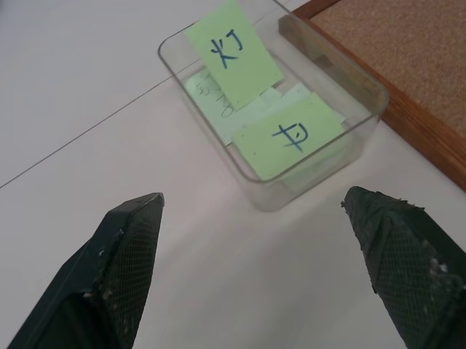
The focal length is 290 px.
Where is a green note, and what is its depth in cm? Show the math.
Pixel: (234, 54)
Edge pixels: (209, 71), (258, 39)
Apparent span = √((258 - 209)² + (71 - 39)²) = 59 px
Real span ≈ 5.2 cm
Depth = focal length × real span / apparent span = 290 × 5.2 / 59 = 25.6 cm
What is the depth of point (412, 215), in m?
0.071
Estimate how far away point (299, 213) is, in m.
0.199
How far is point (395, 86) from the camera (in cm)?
21.6
